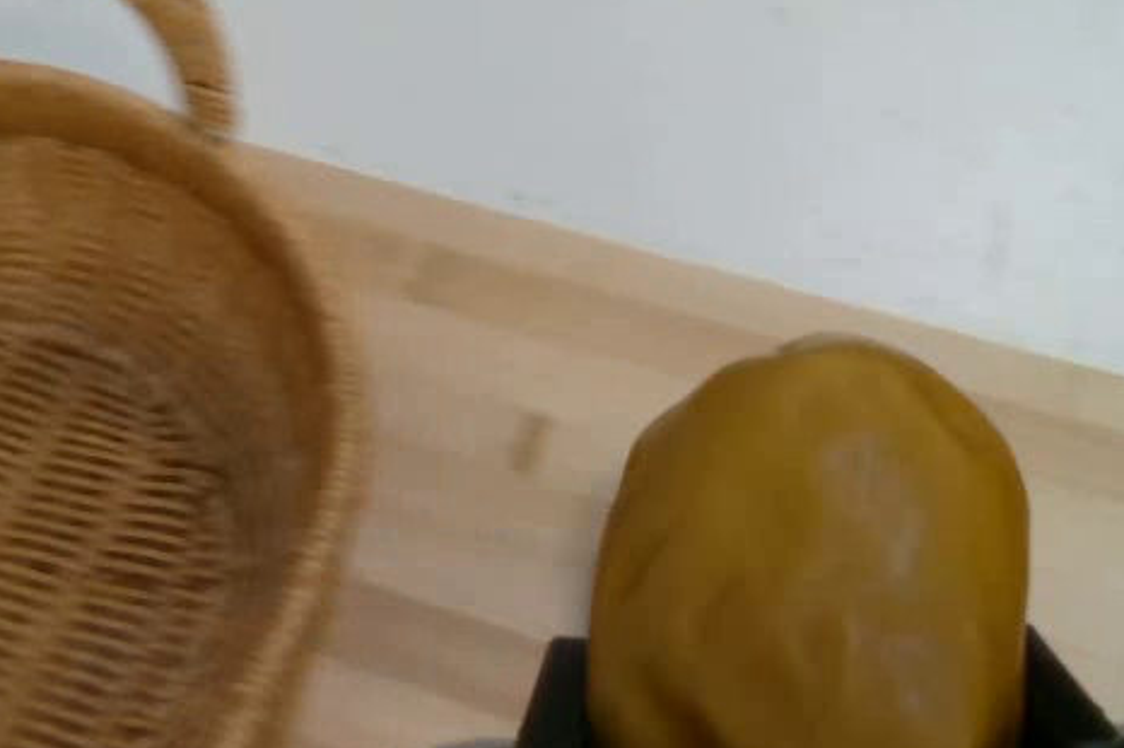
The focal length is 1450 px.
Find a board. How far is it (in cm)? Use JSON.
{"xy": [469, 428], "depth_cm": 45.4}
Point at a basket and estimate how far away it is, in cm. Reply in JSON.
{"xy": [10, 599], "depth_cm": 40.8}
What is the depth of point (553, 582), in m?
0.426
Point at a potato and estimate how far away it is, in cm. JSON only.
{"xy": [816, 633], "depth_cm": 14.7}
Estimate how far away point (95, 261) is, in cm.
44.7
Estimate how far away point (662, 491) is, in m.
0.165
